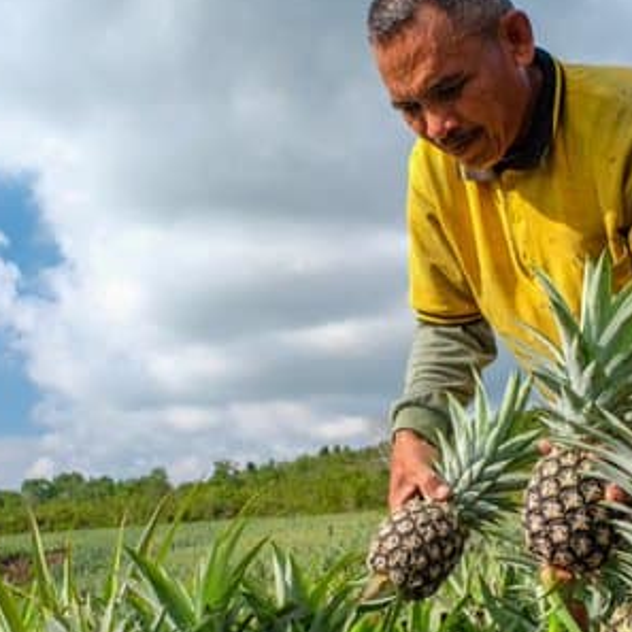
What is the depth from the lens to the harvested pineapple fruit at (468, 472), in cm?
155.8
